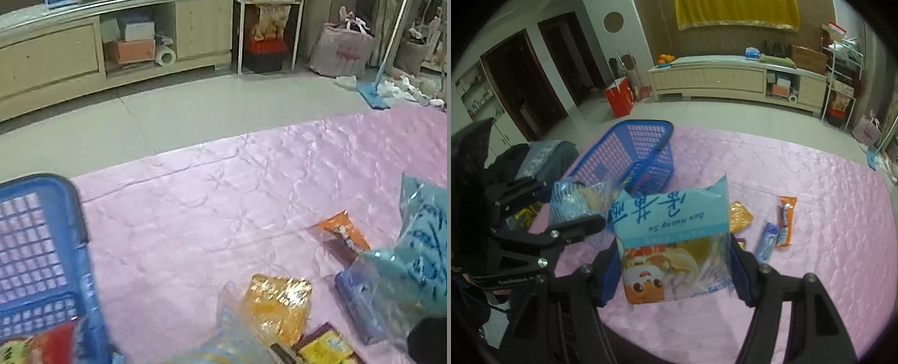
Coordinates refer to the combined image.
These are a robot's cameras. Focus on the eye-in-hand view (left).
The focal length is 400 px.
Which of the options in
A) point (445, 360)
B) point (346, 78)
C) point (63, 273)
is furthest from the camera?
point (346, 78)

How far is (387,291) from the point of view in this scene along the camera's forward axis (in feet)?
0.367

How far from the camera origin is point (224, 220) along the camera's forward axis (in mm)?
446

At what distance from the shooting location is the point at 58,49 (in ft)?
4.580

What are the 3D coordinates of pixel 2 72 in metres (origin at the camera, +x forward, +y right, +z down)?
(1.314, -0.808, -0.453)

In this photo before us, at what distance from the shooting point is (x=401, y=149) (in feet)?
1.930

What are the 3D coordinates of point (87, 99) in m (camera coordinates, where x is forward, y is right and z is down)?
(1.593, -0.552, -0.361)

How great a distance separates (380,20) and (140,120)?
4.310ft

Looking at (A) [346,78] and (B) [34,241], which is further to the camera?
(A) [346,78]

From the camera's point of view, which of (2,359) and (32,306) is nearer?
(2,359)

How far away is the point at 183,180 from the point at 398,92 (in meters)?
1.632

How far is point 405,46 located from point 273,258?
2.074m

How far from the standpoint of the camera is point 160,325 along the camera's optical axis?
13.28 inches

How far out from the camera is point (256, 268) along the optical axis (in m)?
0.393

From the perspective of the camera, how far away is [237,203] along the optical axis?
467 millimetres

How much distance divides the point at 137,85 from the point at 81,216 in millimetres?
1518

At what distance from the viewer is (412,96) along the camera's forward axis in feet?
5.846

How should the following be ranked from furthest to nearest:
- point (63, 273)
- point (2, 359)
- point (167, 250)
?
point (167, 250) > point (63, 273) > point (2, 359)

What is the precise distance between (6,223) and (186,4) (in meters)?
1.458

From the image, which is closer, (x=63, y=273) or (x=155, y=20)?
(x=63, y=273)

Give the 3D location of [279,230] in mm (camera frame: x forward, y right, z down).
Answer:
(437, 61, 52)

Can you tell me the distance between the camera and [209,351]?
101 millimetres

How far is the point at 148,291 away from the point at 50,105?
142.1 cm
